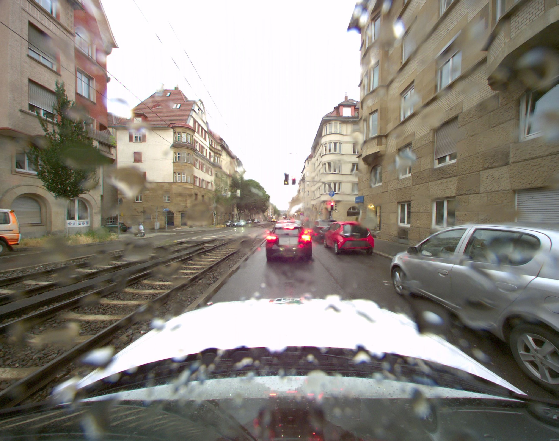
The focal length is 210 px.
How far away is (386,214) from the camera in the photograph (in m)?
13.9

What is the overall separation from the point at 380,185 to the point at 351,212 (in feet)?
81.9

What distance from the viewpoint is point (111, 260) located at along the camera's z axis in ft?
26.9

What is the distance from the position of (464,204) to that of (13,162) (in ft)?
77.3

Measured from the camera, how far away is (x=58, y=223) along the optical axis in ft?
49.2

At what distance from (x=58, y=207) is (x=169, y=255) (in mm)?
12591

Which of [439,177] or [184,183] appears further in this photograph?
[184,183]

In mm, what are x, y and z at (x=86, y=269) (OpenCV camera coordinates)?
(-6573, 1648, 6979)

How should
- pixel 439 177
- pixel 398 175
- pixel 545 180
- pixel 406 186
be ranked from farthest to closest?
1. pixel 398 175
2. pixel 406 186
3. pixel 439 177
4. pixel 545 180

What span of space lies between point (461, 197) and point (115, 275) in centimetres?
1179

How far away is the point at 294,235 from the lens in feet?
25.1

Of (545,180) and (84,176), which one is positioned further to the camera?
(84,176)

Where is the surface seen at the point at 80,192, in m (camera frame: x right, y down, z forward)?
(-12.06, -1.58, 12.42)

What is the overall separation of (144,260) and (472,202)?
12.3 m

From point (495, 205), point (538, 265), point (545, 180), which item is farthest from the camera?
point (495, 205)

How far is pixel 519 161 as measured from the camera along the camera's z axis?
6.03 metres

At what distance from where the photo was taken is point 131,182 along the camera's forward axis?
3441 cm

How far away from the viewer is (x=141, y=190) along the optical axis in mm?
34529

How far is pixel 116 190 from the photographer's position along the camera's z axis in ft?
125

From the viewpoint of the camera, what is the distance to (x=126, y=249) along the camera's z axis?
10.1 meters

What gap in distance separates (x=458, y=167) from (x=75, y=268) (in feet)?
46.6

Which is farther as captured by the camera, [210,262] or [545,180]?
[210,262]

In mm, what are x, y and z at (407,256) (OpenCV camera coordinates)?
(2389, 715, 4025)
